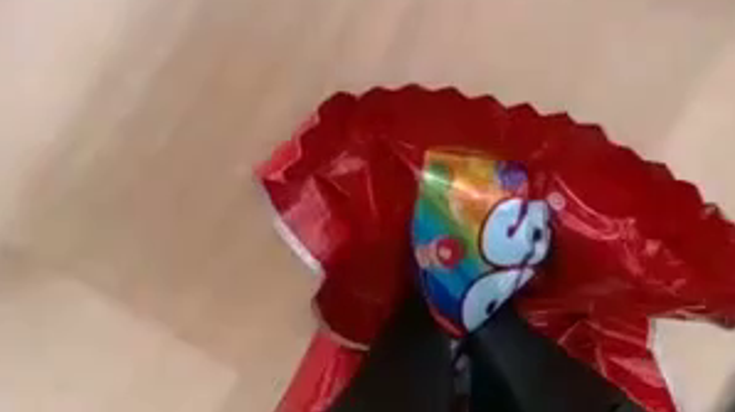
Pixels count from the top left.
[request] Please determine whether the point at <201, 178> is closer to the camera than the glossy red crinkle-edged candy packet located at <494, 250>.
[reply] no
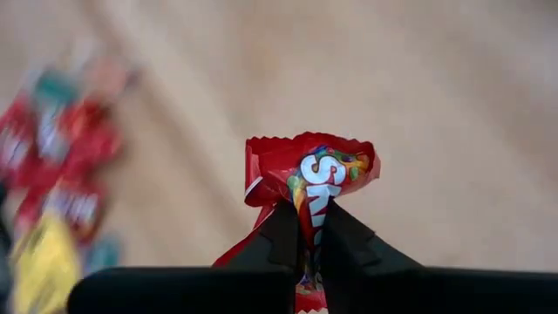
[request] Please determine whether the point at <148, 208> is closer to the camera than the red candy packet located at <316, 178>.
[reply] no
